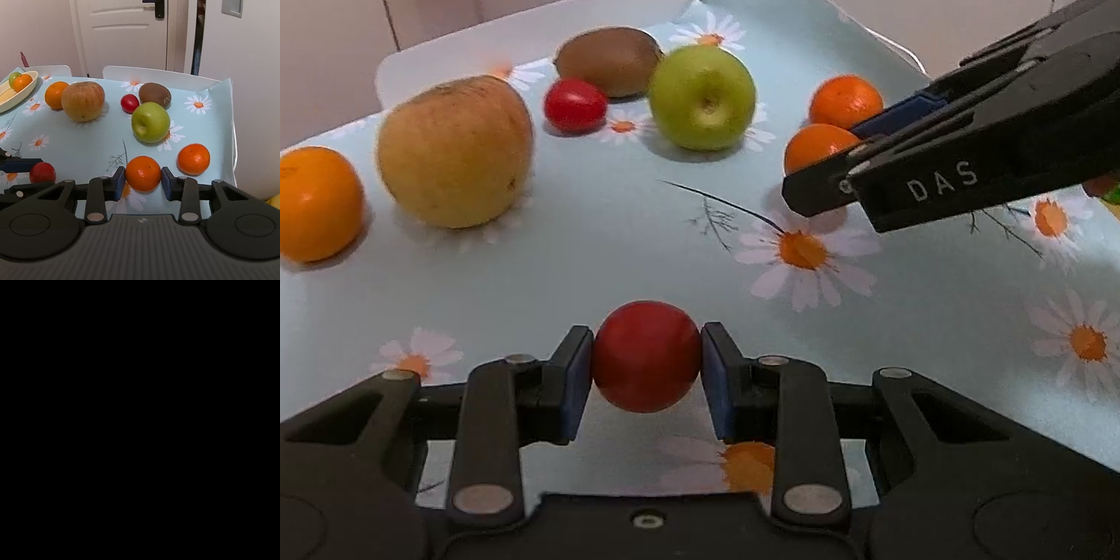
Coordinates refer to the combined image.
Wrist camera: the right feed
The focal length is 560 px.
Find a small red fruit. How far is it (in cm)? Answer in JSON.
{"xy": [645, 356], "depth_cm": 13.9}
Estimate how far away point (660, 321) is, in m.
0.144
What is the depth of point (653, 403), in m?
0.141
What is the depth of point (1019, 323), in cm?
18.1
